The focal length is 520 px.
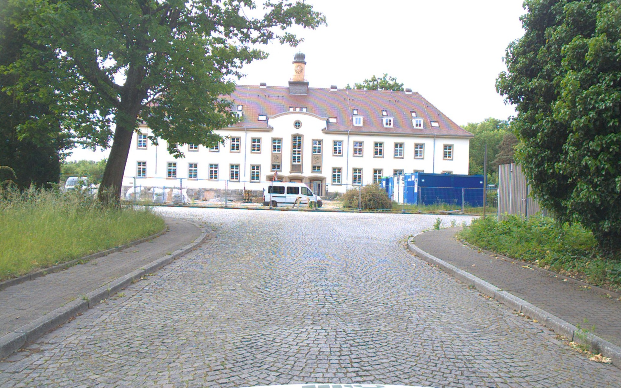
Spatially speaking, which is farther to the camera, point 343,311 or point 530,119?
point 530,119

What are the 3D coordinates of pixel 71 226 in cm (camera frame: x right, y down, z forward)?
(-506, 70, 1085)

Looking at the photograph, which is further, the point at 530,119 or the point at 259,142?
the point at 259,142

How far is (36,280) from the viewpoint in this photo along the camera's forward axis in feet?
26.3

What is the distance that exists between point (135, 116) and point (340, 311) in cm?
1595

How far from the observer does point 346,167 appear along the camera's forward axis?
75.5 metres

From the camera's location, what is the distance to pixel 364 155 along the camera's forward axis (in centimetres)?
7560

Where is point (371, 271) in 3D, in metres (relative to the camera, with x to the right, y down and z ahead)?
(1.09, 1.49, 10.18)

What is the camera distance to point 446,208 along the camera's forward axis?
1704 inches

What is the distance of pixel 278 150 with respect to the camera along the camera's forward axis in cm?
7520

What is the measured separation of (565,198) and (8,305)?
10.1m

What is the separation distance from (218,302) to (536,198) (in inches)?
320

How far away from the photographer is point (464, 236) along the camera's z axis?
16742 mm

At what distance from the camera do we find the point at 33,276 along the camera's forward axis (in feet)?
26.4

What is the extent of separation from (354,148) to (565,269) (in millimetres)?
66035

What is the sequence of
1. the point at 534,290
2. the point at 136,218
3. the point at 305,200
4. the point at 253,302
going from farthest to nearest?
1. the point at 305,200
2. the point at 136,218
3. the point at 534,290
4. the point at 253,302

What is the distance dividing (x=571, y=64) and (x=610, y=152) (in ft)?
5.51

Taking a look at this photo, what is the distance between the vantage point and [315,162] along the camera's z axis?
7522cm

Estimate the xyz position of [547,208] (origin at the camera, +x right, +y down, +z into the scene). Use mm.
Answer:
(5028, 360, 11329)

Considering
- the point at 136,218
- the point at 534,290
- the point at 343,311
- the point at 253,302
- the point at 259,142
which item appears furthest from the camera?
the point at 259,142

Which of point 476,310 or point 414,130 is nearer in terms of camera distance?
point 476,310

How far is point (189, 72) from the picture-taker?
17846mm

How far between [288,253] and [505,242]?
551cm
